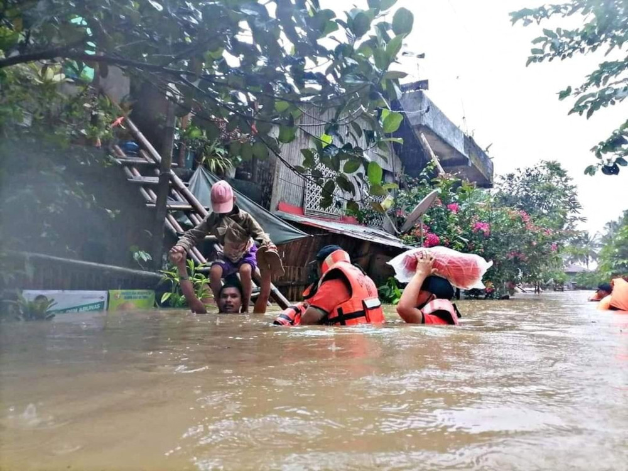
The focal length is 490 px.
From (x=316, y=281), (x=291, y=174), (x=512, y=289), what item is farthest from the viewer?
(x=512, y=289)

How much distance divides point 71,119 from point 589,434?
4.93 meters

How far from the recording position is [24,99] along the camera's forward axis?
4109 mm

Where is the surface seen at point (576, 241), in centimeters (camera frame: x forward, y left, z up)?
(3048, -1620, -37)

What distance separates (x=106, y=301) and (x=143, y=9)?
3.33 meters

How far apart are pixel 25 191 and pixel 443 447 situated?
4235 millimetres

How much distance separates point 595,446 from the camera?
1032 mm

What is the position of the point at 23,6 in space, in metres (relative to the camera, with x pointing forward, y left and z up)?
(2.21, 1.30, 1.03)

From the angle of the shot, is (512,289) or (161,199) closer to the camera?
(161,199)

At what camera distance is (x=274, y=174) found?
9.52 metres

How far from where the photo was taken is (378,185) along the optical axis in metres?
2.85

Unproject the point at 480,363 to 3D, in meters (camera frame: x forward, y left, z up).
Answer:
(2.05, -0.69, -0.53)

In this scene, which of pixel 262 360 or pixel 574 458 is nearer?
pixel 574 458

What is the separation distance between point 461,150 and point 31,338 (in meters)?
13.1

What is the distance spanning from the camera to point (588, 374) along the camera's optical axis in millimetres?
1826

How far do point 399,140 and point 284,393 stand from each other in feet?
6.13

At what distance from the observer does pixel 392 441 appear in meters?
1.07

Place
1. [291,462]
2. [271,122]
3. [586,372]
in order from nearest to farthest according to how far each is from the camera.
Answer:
[291,462] < [586,372] < [271,122]

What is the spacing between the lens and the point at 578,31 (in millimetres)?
3775

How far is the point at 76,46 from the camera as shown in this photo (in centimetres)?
251

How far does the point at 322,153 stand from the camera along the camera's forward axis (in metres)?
2.90

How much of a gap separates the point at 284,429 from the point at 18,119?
390cm

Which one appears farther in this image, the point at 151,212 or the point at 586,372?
the point at 151,212
